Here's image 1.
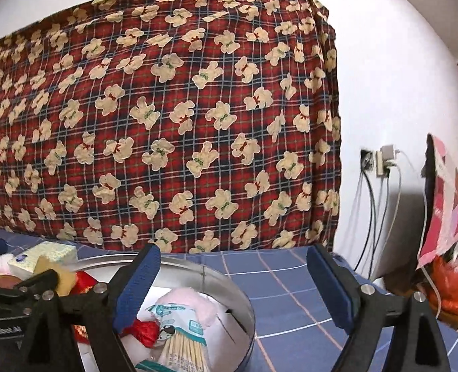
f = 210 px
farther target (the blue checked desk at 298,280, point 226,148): point 226,148
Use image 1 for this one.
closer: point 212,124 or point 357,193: point 212,124
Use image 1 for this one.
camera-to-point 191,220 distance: 485 mm
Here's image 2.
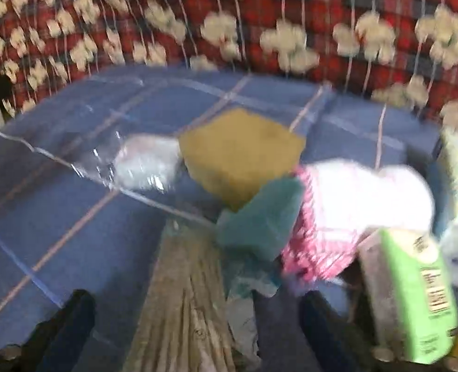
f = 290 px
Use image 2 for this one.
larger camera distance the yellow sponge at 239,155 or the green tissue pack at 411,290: the yellow sponge
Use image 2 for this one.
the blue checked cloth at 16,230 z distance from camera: 170 mm
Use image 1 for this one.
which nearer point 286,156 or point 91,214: point 91,214
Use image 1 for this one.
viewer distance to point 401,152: 616 mm
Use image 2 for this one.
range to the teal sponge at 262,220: 121 mm
